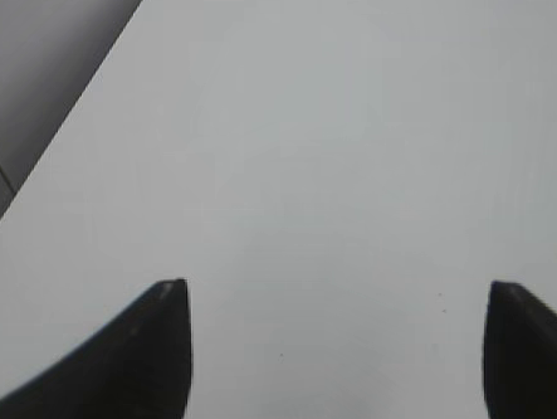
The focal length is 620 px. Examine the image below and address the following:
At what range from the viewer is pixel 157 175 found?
1.419 ft

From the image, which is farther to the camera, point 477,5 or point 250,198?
point 477,5

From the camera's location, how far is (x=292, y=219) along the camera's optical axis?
402 millimetres

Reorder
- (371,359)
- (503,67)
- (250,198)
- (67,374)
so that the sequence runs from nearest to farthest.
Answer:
(67,374)
(371,359)
(250,198)
(503,67)

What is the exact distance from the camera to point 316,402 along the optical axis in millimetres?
324

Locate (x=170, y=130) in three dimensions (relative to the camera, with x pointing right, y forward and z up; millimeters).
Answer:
(-80, 463, 59)

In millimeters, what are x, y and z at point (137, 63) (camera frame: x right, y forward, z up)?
(-117, 521, 122)

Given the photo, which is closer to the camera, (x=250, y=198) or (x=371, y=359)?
(x=371, y=359)

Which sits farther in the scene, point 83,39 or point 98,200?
point 83,39

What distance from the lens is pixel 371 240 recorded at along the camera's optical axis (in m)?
0.389

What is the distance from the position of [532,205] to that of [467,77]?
0.467 ft

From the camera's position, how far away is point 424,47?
524mm

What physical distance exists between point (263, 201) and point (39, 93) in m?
0.229

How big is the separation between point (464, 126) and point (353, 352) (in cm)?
20.5

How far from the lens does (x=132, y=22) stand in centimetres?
55.2

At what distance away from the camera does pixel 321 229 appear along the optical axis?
396 mm

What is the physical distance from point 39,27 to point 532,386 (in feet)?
1.635

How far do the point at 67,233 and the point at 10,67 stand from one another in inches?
6.43

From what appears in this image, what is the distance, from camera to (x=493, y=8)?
559mm

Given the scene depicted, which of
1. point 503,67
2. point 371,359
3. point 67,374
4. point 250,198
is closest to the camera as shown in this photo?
point 67,374

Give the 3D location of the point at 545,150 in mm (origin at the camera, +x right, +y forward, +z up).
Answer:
(193, 433, 42)

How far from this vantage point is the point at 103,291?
37.4 centimetres

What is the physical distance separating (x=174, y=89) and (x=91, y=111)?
0.064 m
